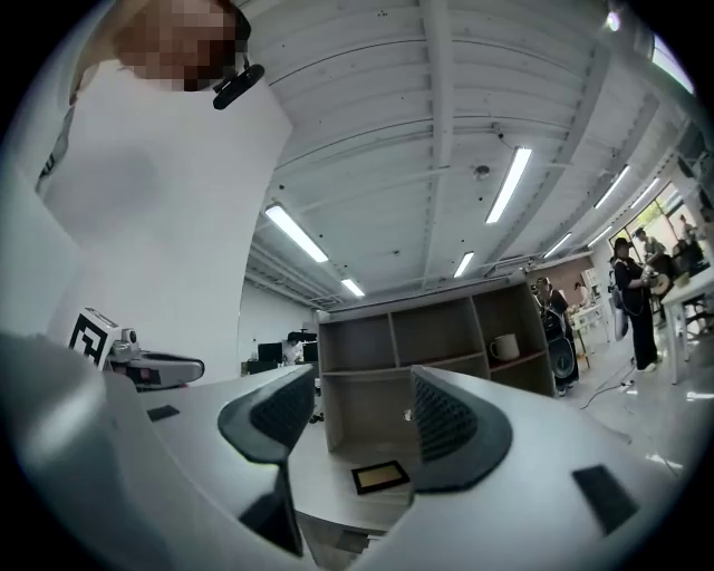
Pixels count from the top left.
Locate a white mug with one point. [504, 347]
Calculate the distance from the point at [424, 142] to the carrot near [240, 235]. I'd need a view that shows the carrot, and this one doesn't.
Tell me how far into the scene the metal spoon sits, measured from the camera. I don't see any metal spoon in this image.
